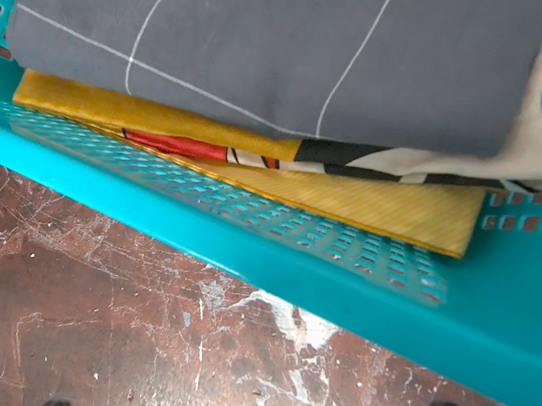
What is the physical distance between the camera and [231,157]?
0.187 meters

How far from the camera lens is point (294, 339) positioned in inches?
8.40

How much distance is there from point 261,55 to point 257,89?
0.014 meters

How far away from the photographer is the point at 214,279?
23.0 cm

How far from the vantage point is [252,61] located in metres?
0.167

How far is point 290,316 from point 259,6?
0.154 m

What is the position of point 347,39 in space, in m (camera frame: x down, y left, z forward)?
(-0.065, -0.032, 0.160)

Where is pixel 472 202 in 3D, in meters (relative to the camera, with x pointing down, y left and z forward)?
(0.000, -0.083, 0.159)

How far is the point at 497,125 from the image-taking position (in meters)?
0.140

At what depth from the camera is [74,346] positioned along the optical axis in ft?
0.828

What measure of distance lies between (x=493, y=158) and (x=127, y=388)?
0.241 metres

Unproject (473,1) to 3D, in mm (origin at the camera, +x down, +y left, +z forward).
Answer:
(-73, -78, 148)

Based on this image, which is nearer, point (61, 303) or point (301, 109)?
point (301, 109)

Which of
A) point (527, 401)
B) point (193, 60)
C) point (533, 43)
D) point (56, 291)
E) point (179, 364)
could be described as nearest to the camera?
point (527, 401)

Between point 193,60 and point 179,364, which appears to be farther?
point 179,364

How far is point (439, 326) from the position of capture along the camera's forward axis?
99 mm

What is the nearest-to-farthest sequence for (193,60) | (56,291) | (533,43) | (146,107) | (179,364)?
(533,43), (193,60), (146,107), (179,364), (56,291)

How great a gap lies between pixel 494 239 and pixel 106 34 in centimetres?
19.8

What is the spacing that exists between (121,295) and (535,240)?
23.1 cm

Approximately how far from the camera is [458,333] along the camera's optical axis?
98 millimetres

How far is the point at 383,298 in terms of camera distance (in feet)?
0.338

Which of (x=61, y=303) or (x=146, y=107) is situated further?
(x=61, y=303)

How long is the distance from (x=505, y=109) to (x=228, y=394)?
0.643ft
